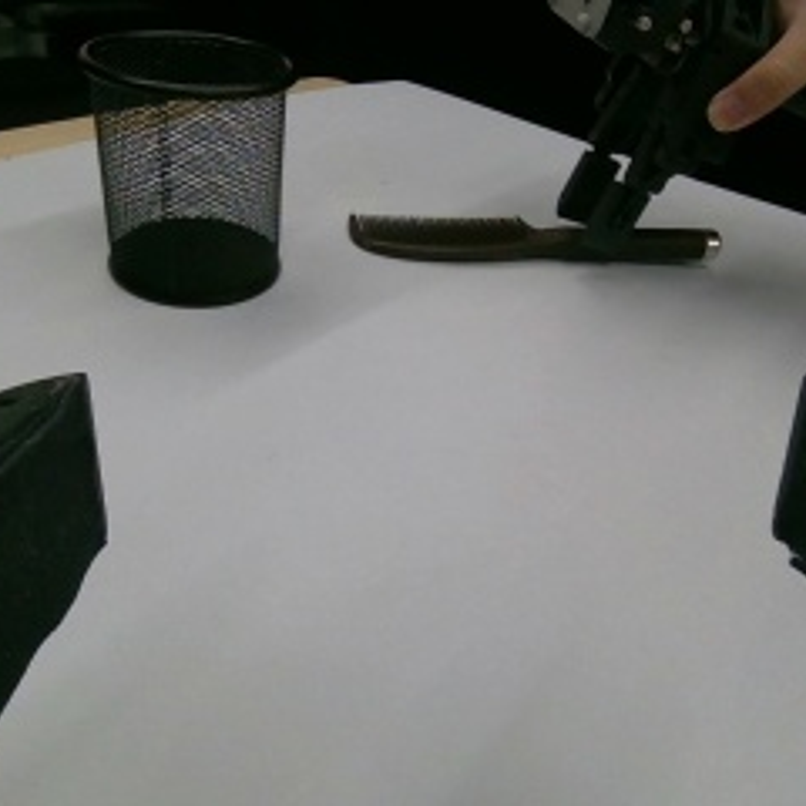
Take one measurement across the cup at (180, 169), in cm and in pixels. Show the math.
Real size ≈ 7.5 cm
Endpoints: (102, 169), (280, 169)
Size in pixels = 280 - 102 = 178 px
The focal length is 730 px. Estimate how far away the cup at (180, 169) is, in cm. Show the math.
Distance from the camera = focal length * real size / size in pixels = 730 * 7.5 / 178 = 30.8 cm
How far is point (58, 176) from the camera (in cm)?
43.1
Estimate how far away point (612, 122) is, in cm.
40.2
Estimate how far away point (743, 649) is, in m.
0.22
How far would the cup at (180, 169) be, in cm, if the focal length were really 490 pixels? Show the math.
Distance from the camera = focal length * real size / size in pixels = 490 * 7.5 / 178 = 20.6 cm
